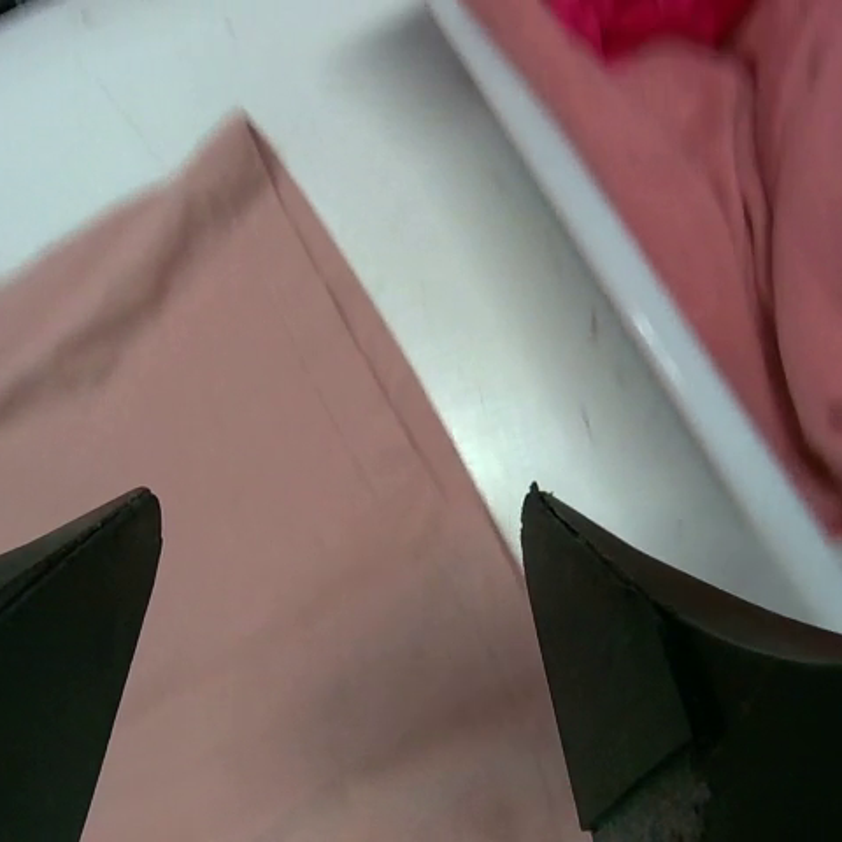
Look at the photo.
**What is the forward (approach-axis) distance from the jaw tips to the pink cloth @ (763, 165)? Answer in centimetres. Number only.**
10.1

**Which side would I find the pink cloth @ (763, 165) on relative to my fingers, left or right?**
right

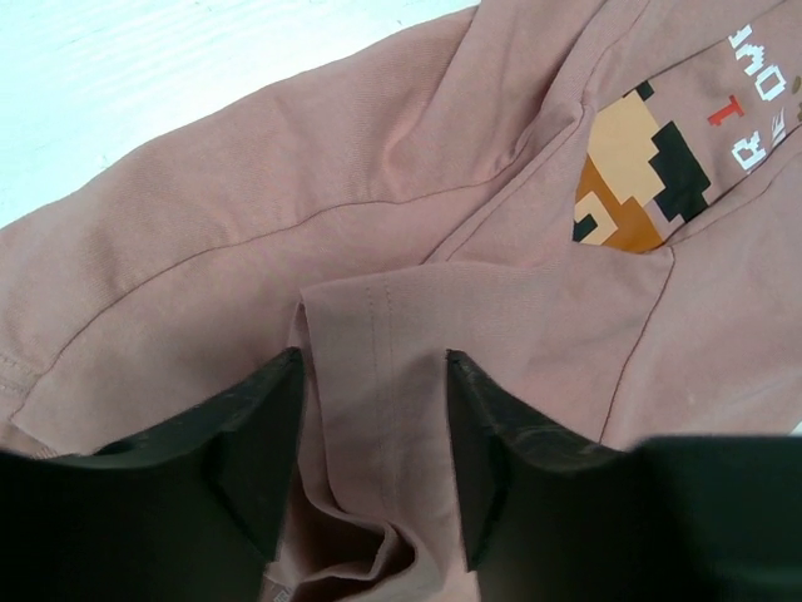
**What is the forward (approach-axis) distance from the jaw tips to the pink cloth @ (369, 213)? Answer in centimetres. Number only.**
4.6

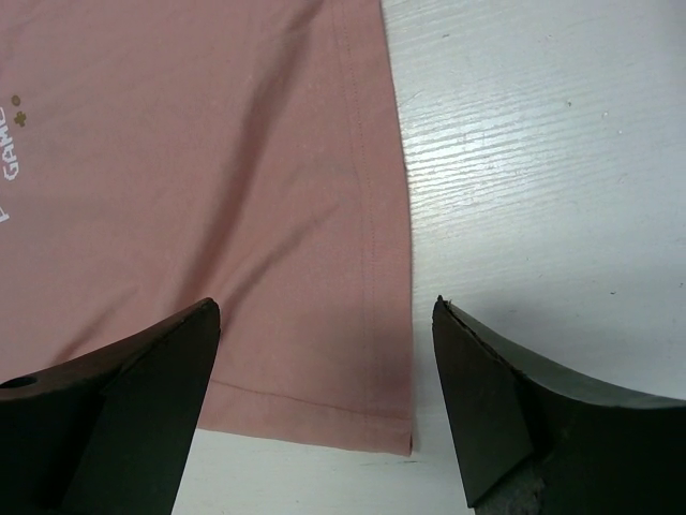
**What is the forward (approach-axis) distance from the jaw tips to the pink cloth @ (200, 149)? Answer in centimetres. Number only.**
13.2

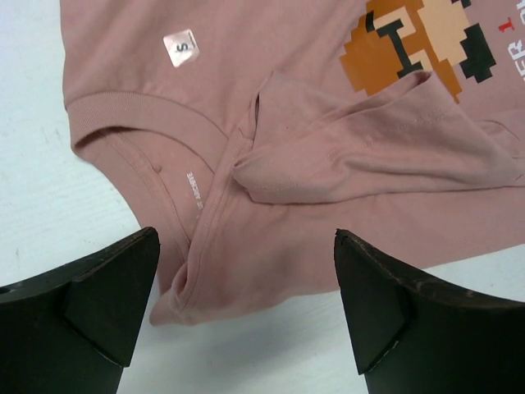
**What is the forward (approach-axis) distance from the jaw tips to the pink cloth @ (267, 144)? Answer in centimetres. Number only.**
8.3

